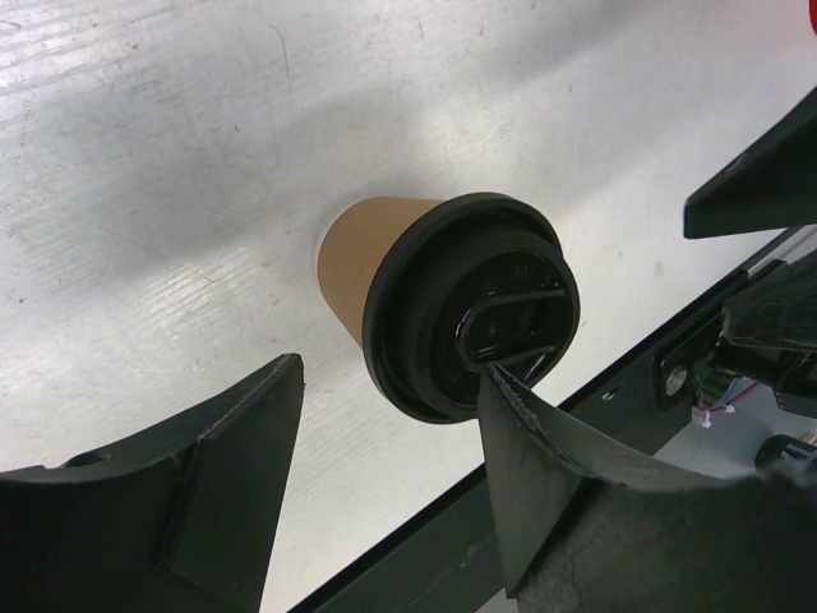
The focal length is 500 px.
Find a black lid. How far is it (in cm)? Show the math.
Location: (472, 290)
Edge pixels: (366, 358), (560, 255)
Apparent size = sqrt((560 - 366)^2 + (358 - 255)^2) = 220 px
Physical size ≈ 7.8 cm
Distance from the camera = focal length * physical size / apparent size = 500 * 7.8 / 220 = 17.7 cm
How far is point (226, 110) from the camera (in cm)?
20.5
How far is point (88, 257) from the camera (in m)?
0.197
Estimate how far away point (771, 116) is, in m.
0.409
